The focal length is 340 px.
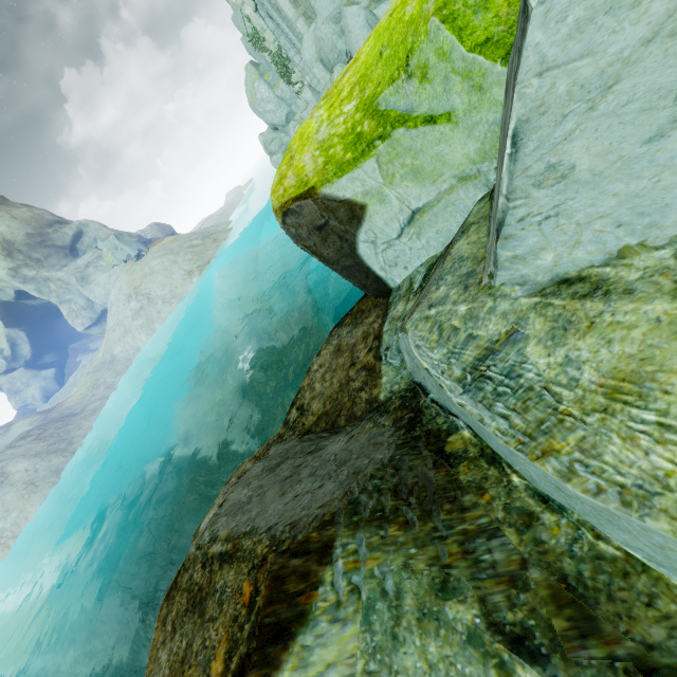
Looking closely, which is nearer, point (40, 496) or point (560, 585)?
point (560, 585)

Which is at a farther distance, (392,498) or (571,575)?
(392,498)

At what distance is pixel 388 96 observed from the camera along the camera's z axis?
8.64 ft

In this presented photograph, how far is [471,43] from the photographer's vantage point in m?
2.08

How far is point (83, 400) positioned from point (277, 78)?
39559mm

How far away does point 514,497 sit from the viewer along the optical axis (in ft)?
4.21

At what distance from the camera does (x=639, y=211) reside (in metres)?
1.11

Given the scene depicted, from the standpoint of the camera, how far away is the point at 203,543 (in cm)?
204

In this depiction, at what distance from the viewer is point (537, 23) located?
1036mm

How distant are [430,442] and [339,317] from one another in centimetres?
1221

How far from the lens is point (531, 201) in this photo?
4.29 feet

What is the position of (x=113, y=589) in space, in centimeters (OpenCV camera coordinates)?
(-1214, 1357, 1828)

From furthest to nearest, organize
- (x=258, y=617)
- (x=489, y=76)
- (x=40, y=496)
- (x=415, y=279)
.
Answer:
(x=40, y=496) > (x=415, y=279) > (x=489, y=76) > (x=258, y=617)

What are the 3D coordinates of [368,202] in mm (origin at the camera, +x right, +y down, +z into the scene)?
(254, -1147, 2857)

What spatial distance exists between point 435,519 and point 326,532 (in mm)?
477

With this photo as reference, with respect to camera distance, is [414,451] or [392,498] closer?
[392,498]

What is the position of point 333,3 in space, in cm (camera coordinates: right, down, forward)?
(-30, -2097, 2120)

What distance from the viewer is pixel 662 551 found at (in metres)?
0.89

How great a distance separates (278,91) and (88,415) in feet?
124

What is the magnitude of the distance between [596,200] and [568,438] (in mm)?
819

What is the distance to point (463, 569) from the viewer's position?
1.16 meters

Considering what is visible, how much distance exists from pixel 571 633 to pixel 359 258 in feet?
9.29

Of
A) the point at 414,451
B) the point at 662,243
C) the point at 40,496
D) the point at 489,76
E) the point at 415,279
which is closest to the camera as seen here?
the point at 662,243
